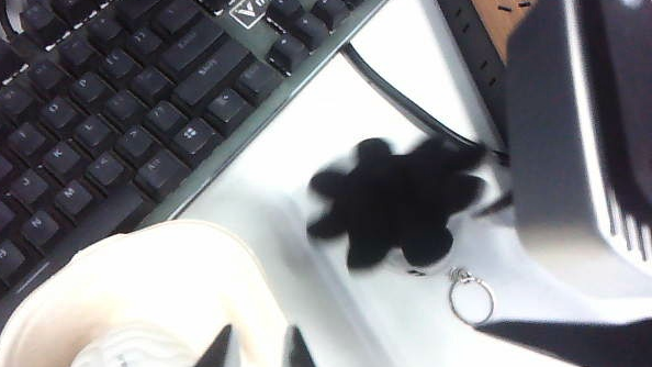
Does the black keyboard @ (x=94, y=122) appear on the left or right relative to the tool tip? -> Left.
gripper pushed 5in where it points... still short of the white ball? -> No.
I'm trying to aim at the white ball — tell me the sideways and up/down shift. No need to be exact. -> Left by 2in, down by 4in.
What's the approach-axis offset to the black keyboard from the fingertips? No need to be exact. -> 6in.
